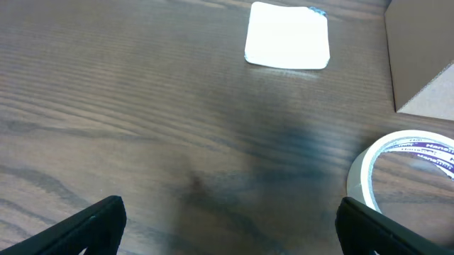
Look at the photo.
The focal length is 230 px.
In the direction the gripper is pointing, how far off is the white tape roll @ (424, 144)? I need it in centimeters. Roughly is fine. about 7 cm
Give the horizontal offset in the image from the fingertips to the white tape roll @ (424, 144). I need it in centimeters. Roughly is fine. right 14 cm
How much should the hand move up or down, in its own frame, to line up with the box @ (418, 18)? I need it in centimeters. Roughly is fine. up 7 cm
Along the gripper's pointing direction, how far is the fingertip plane from the box @ (418, 18)? I need it in centimeters. Roughly is fine. about 14 cm
Where does the box @ (418, 18) sit, left or right, with respect to the gripper? right
